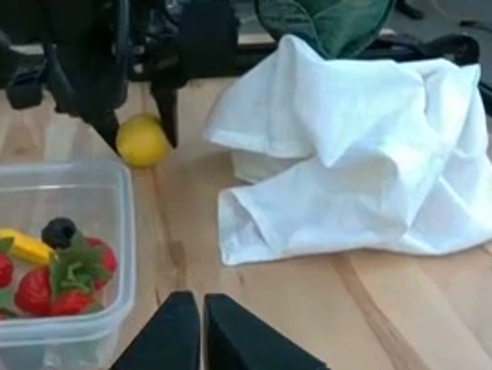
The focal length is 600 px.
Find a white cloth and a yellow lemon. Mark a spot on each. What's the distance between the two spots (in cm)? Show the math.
White cloth: at (356, 135), depth ≈ 39.5 cm
Yellow lemon: at (143, 144), depth ≈ 49.9 cm
Offset across the image ≈ 14.4 cm
Depth offset = 49.9 - 39.5 = 10.4 cm
Straight-line distance = √(offset across the image² + depth offset²) = √(14.4² + 10.4²) = 17.8 cm
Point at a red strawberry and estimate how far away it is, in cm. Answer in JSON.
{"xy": [33, 298], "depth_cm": 32.2}
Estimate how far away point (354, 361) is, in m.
0.316
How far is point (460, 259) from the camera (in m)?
0.387
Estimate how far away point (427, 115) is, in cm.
39.8
